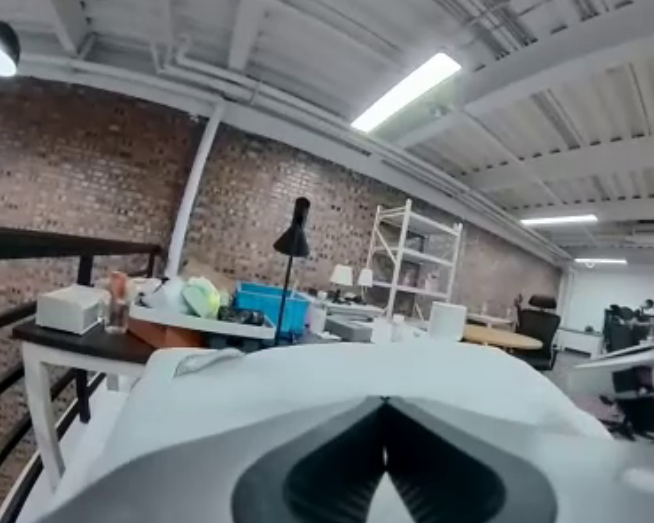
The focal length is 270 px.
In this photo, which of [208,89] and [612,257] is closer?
[208,89]

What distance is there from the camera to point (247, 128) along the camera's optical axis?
279.7 centimetres

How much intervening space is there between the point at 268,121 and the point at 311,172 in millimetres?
760

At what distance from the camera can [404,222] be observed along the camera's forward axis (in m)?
2.822

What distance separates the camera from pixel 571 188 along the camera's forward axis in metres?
2.921

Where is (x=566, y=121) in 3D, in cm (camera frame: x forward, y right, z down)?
(187.4, 235.0, -147.6)

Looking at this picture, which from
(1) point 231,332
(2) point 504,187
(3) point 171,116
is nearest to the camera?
(1) point 231,332

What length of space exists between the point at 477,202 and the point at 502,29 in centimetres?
280.5

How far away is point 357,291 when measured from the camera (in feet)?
10.732

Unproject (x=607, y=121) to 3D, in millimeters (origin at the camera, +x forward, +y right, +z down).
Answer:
(1578, 2662, -1441)

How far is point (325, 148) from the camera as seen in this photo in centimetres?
313.8

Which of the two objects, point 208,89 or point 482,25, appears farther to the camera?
point 208,89

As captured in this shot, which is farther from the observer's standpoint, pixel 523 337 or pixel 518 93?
pixel 523 337

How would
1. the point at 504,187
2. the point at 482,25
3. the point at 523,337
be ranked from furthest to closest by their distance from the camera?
the point at 504,187 > the point at 523,337 > the point at 482,25

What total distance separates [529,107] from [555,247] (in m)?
3.499

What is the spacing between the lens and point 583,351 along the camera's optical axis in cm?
346.8

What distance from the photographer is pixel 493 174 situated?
10.649 ft

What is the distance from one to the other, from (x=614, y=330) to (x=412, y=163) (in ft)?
9.346

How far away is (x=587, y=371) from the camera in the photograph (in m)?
0.145

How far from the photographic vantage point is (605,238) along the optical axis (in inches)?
128.44

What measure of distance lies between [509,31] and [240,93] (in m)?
2.422

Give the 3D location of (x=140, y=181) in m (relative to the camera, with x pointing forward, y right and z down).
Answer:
(2.465, -1.883, -0.786)

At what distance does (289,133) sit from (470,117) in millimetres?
1956
